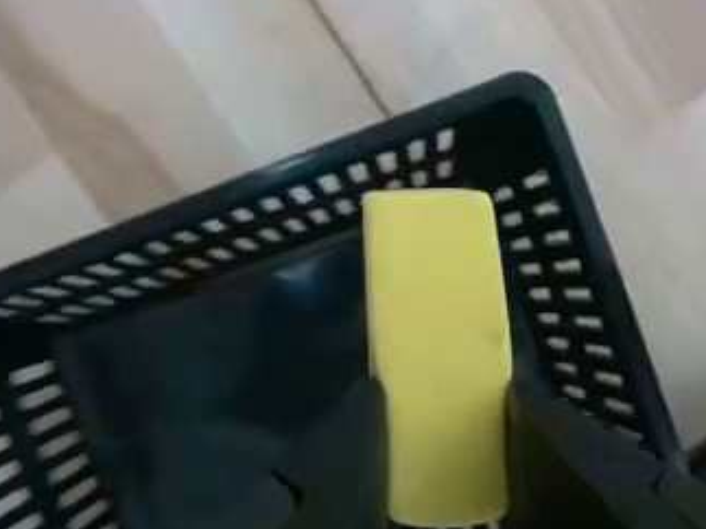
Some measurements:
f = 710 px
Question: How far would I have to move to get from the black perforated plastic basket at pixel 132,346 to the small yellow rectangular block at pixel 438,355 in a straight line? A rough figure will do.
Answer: about 12 centimeters

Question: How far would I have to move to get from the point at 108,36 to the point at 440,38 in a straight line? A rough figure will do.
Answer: about 9 centimeters

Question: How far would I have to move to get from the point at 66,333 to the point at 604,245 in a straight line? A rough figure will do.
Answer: about 15 centimeters

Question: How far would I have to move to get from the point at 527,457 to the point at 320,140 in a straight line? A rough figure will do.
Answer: about 13 centimeters

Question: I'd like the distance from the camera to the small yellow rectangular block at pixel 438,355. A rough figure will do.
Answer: about 11 centimeters

